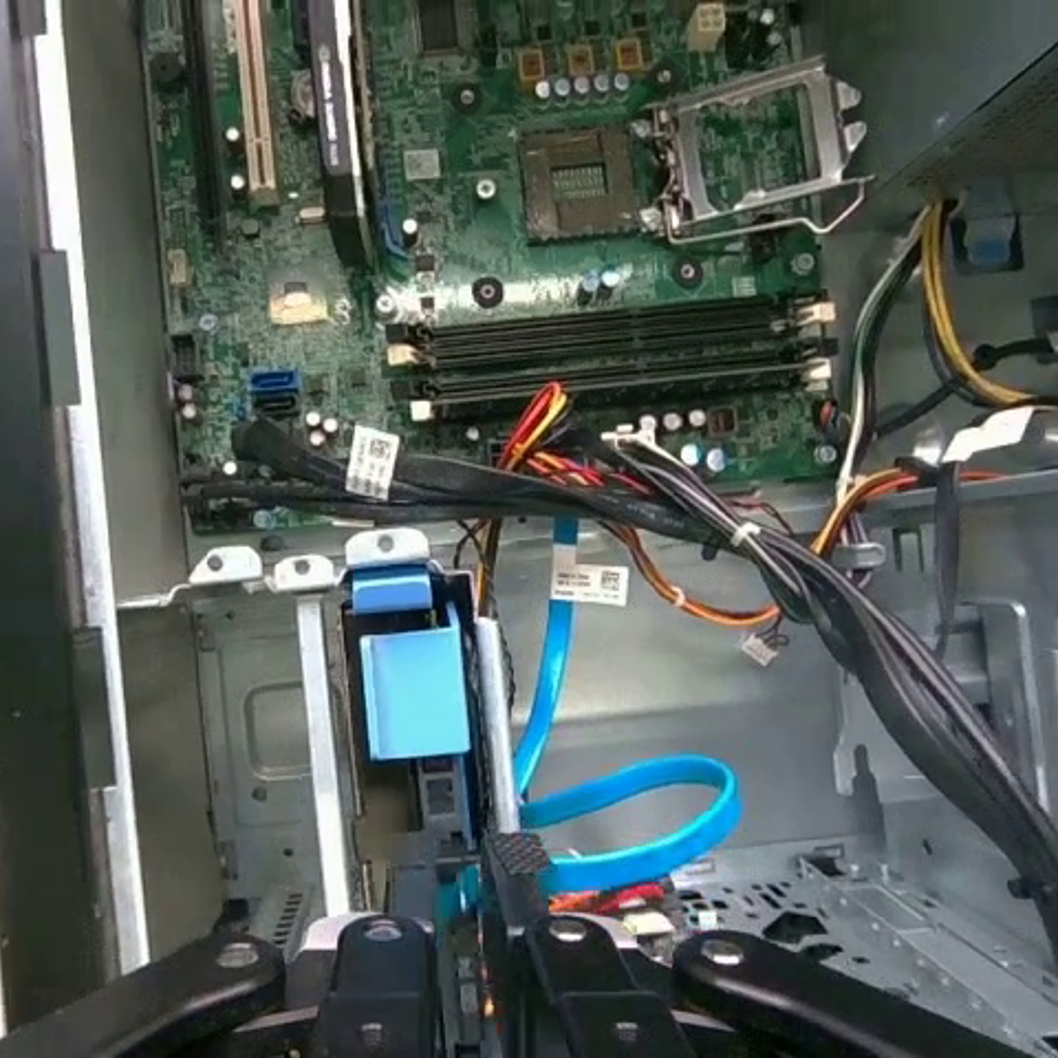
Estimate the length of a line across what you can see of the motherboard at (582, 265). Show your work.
Physical span ≈ 24.3 cm
Opposite edges: (166, 265), (821, 265)
Apparent span = 821 − 166 = 655 px
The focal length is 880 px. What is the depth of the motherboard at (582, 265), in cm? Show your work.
Depth = focal length × physical span ÷ apparent span = 880 × 24.3 ÷ 655 = 32.6 cm
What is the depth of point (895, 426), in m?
0.327
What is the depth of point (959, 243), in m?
0.334
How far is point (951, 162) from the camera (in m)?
0.279
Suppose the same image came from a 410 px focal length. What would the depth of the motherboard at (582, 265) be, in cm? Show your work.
Depth = focal length × physical span ÷ apparent span = 410 × 24.3 ÷ 655 = 15.2 cm
